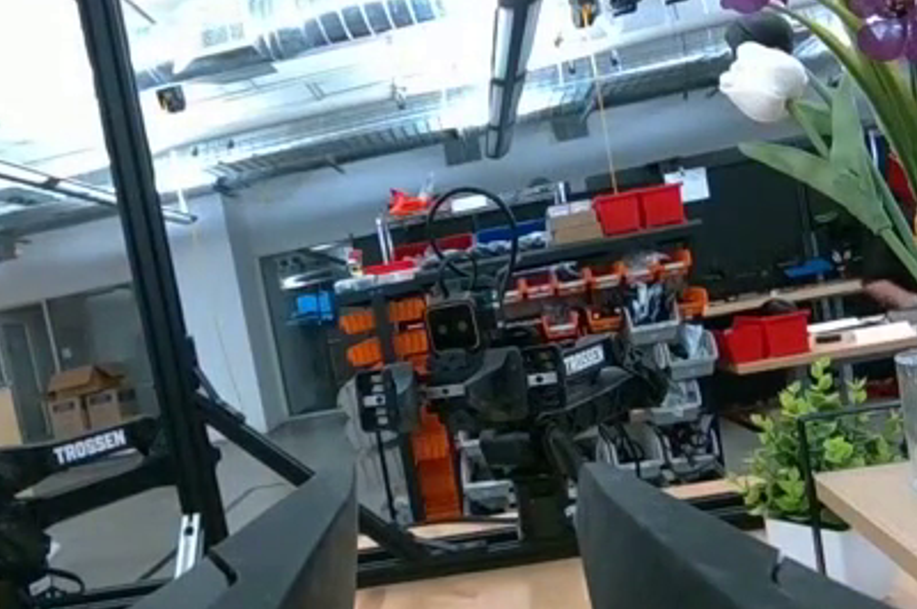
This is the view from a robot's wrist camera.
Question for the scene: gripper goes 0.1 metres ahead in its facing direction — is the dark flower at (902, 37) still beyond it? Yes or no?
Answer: Yes.
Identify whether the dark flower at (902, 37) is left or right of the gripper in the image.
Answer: Right, that's it.
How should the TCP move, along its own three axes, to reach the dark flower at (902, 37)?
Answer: Move 0.172 metres right, 0.074 metres up and 0.192 metres forward.
